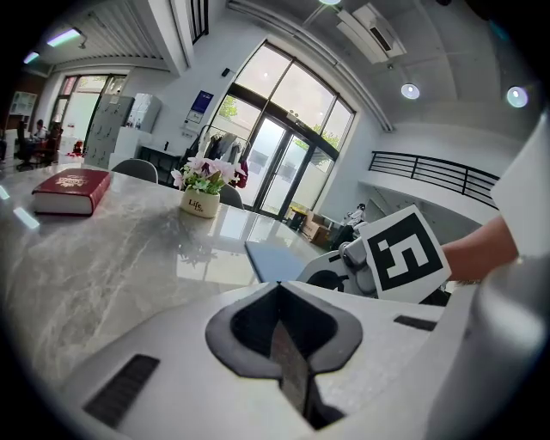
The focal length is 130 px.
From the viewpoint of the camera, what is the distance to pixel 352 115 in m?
3.366

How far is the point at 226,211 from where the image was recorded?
52.7cm

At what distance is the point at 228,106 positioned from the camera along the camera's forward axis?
237.7 centimetres

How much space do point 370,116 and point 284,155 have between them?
365.5 cm

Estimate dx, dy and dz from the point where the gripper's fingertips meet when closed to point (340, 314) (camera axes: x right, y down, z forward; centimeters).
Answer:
(2.3, -0.7, -6.0)

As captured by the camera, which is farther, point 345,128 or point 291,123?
point 345,128

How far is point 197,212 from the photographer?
1.206 ft

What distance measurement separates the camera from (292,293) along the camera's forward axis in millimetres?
85

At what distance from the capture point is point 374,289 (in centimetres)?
9.9

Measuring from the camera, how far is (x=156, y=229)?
0.227m

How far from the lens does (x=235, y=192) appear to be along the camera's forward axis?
2.704 feet

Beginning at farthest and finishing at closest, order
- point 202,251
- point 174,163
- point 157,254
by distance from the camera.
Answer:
point 174,163
point 202,251
point 157,254

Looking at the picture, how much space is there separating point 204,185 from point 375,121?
6022 millimetres

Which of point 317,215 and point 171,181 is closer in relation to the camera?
point 171,181

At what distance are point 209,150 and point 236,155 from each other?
1.811 feet

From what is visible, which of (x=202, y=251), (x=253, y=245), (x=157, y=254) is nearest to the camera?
(x=157, y=254)

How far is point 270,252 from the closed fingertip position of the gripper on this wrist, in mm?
245

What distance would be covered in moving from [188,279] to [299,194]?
12.282 ft

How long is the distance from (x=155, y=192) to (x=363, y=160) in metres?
5.162

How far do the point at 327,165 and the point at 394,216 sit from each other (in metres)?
4.265

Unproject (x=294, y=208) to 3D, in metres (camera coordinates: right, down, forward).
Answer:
(0.530, -0.291, 3.684)

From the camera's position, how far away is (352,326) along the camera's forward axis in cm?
4.0

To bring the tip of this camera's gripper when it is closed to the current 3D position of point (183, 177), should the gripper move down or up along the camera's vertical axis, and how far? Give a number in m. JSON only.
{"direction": "up", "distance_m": 0.166}

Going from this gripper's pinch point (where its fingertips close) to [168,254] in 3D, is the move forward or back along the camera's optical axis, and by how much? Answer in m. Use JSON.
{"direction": "forward", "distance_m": 0.080}

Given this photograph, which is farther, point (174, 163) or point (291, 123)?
point (291, 123)

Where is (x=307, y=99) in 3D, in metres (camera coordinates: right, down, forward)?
(0.878, -3.345, 2.821)

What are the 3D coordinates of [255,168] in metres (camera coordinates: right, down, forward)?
(-0.509, -1.278, 3.133)
